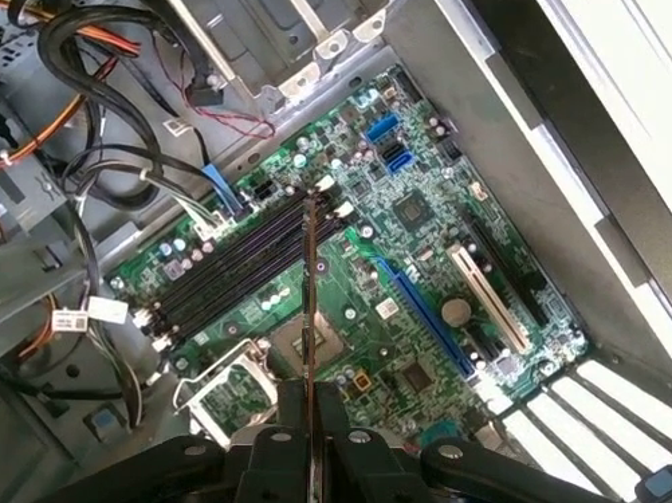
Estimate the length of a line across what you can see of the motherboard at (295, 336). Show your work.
Physical size ~ 24.8 cm
Edge pixels: (186, 407), (499, 205)
Size in the image = sqrt((499 - 186)**2 + (407 - 205)**2) = 373 px
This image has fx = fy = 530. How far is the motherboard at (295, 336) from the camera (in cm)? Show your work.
Distance from the camera = focal length * physical size / size in the image = 530 * 24.8 / 373 = 35.2 cm
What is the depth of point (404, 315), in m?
0.37
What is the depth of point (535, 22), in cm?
18.6
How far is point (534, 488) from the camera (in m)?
0.09
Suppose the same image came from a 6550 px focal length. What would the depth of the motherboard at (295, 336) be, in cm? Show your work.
Distance from the camera = focal length * physical size / size in the image = 6550 * 24.8 / 373 = 435.5 cm
